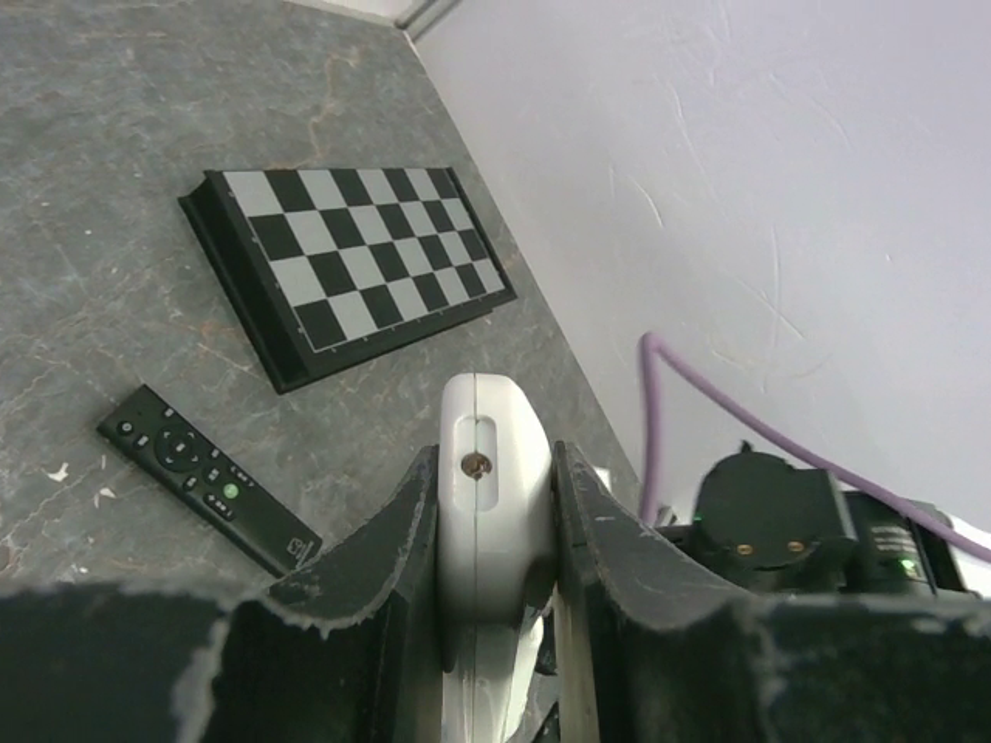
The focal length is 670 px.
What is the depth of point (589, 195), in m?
0.835
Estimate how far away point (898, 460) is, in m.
0.768
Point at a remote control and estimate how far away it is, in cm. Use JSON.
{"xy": [146, 429], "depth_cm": 38.0}
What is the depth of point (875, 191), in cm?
70.1
